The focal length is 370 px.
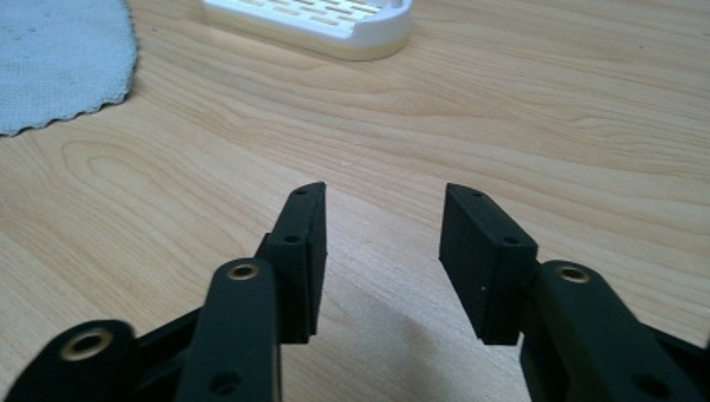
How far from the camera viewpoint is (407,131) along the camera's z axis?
0.187 meters

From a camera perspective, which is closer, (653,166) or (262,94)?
(653,166)

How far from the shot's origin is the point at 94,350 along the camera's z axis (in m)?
0.054

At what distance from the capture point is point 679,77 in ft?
0.699

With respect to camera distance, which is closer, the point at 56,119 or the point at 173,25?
the point at 56,119

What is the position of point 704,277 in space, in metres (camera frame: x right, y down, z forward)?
(0.128, 0.028, 0.133)

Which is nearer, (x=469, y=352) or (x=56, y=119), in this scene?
(x=469, y=352)

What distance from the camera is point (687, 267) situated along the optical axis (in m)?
0.136

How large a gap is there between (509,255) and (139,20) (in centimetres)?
31.9

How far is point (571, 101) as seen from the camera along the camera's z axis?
7.89 inches

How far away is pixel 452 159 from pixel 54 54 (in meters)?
0.270

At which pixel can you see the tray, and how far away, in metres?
(320, 22), 0.242 metres

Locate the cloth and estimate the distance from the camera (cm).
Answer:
[59, 57], 24.1 cm

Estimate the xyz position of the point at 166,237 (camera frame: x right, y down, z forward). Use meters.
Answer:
(-0.078, 0.015, 0.150)

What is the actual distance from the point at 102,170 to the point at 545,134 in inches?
8.63

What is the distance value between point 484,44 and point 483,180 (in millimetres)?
125

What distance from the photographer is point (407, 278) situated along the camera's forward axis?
0.446 ft

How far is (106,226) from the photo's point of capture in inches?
6.07

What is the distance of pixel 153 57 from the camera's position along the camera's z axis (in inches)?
9.40
